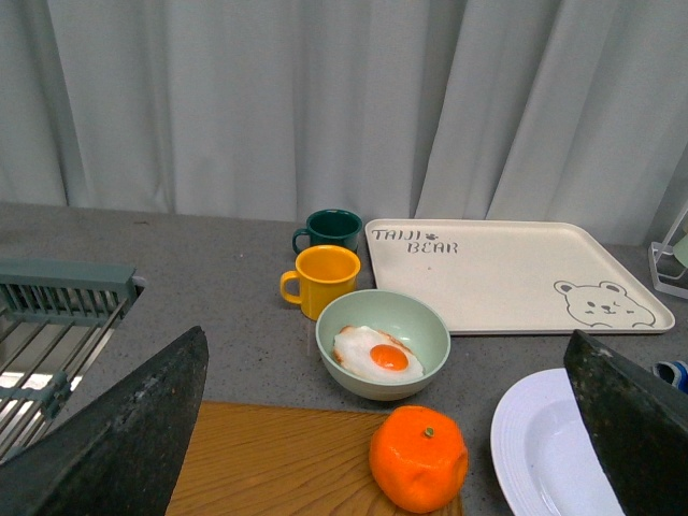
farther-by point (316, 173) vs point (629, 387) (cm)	62
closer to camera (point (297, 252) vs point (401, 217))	point (297, 252)
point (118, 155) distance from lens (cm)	68
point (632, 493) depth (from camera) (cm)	8
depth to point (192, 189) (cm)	72
